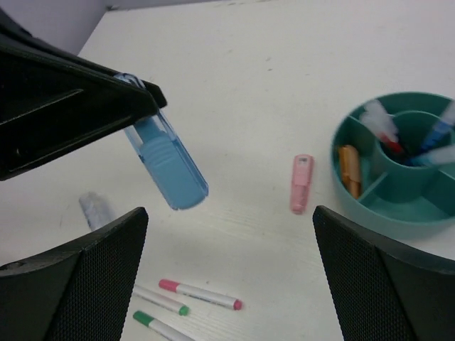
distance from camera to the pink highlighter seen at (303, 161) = 39.9 cm
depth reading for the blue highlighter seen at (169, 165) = 15.9 cm
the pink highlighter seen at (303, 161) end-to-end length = 8.7 cm
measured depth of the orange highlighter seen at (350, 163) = 33.6 cm
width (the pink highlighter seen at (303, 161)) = 2.4 cm
